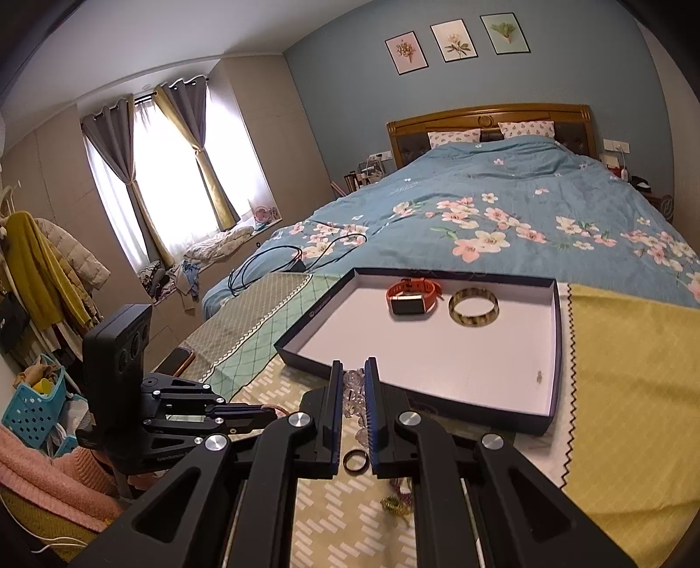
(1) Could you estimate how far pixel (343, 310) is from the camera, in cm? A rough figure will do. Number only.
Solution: 38
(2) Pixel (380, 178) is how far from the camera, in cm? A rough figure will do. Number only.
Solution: 240
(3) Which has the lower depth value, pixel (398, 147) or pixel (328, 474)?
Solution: pixel (328, 474)
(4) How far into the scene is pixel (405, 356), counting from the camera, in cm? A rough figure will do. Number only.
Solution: 28
